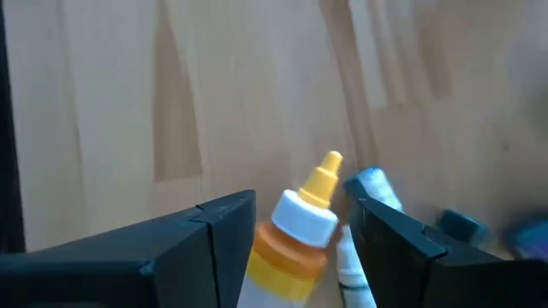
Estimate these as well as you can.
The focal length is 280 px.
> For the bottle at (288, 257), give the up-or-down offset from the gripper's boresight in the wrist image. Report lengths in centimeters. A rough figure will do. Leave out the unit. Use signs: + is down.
+2
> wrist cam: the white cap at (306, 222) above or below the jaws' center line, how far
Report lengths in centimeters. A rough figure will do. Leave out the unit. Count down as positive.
+1
